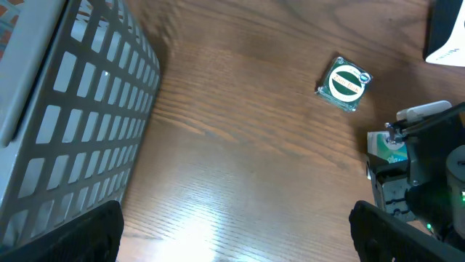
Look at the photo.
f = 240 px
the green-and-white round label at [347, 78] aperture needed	55 mm.
